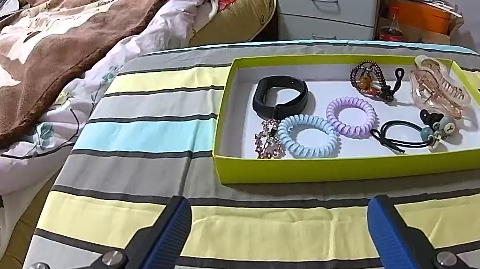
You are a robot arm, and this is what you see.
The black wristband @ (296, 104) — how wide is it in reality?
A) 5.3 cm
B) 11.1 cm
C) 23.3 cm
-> A
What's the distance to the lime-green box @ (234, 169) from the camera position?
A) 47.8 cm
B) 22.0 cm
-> B
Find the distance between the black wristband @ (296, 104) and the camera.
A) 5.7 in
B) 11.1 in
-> B
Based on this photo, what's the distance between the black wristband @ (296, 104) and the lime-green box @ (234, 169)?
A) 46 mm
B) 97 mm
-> B
